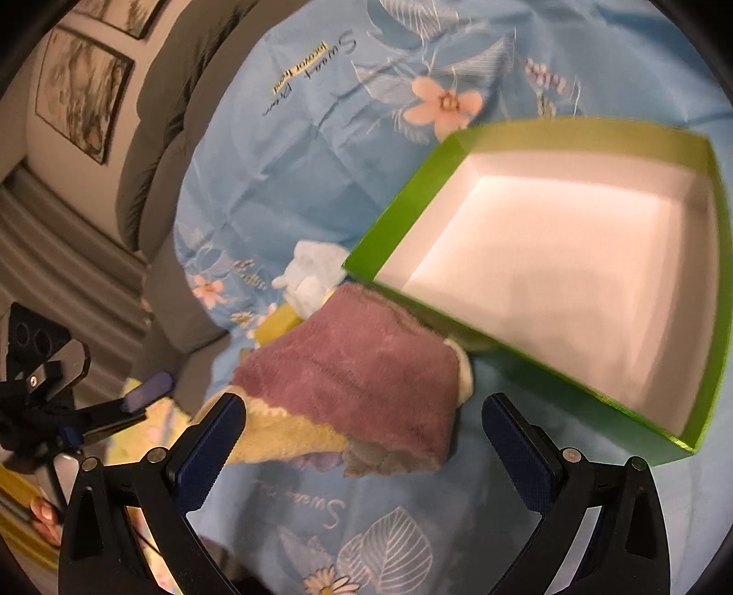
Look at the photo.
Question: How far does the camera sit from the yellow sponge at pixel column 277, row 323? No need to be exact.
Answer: 378 millimetres

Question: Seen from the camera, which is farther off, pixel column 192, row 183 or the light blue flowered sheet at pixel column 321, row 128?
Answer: pixel column 192, row 183

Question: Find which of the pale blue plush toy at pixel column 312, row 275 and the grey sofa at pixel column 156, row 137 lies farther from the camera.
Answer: the grey sofa

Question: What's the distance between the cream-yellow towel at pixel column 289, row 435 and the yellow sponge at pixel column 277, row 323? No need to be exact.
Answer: 223 millimetres

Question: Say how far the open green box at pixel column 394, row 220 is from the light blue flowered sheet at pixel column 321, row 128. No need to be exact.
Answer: 170 millimetres

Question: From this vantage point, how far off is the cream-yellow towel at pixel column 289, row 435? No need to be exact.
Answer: 177 millimetres

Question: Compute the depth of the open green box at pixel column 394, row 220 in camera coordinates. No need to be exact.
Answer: 264 millimetres

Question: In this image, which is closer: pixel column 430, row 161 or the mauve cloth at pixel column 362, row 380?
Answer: the mauve cloth at pixel column 362, row 380

